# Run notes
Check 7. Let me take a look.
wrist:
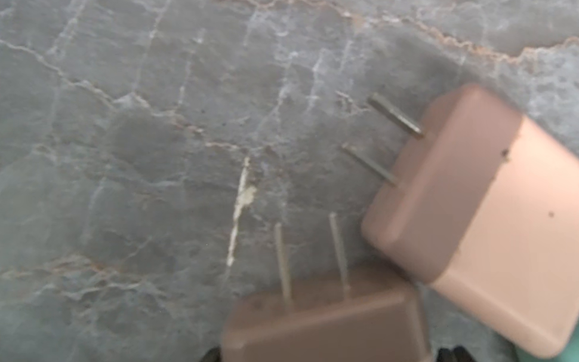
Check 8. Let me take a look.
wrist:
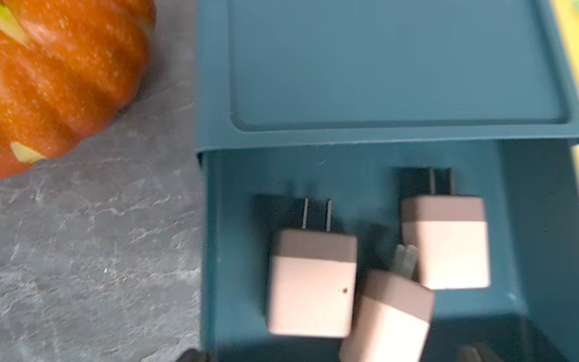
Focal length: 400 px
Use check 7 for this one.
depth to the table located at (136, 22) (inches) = 4
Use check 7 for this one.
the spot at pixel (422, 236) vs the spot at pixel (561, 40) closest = spot at pixel (422, 236)
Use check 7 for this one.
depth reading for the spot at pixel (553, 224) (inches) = 3
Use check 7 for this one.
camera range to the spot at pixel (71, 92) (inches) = 4
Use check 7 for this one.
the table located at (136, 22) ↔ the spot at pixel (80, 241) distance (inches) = 2
